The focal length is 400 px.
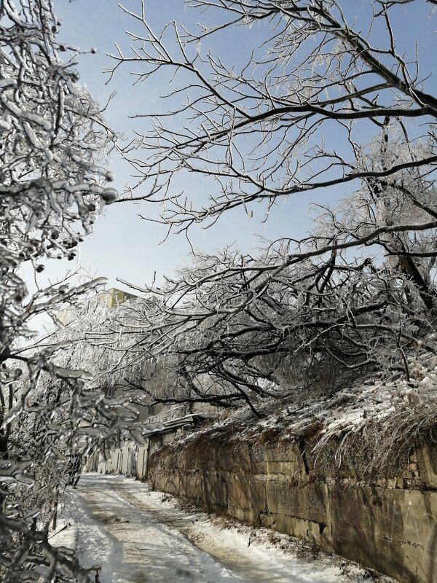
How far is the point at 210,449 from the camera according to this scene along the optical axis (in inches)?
387

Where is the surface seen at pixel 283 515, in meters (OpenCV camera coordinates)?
(1.06, 3.65, 6.48)

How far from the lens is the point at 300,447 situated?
6066mm

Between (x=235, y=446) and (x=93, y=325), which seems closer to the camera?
(x=93, y=325)

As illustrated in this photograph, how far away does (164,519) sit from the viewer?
372 inches

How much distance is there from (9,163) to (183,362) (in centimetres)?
656

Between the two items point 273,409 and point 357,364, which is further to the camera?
point 273,409

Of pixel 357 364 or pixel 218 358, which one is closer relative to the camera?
pixel 357 364

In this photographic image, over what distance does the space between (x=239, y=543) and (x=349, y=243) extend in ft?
17.2

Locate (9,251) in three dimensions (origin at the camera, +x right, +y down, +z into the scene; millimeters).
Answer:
(-845, -164, 1610)

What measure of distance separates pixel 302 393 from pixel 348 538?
3623 mm

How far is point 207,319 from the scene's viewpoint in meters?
8.05

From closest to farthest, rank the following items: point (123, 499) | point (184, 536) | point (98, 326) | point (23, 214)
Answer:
point (23, 214) → point (98, 326) → point (184, 536) → point (123, 499)

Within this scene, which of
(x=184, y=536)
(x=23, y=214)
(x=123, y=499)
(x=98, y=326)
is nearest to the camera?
(x=23, y=214)

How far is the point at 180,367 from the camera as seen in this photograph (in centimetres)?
841

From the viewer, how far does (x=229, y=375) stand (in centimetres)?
853

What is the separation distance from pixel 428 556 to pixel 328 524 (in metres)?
1.71

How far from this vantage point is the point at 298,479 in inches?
240

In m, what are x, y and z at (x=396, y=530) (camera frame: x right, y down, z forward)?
(1.92, 2.57, 4.29)

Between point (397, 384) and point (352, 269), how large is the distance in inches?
88.0

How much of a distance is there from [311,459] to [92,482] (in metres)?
15.7

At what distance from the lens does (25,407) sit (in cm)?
153

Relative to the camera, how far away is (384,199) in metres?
6.34
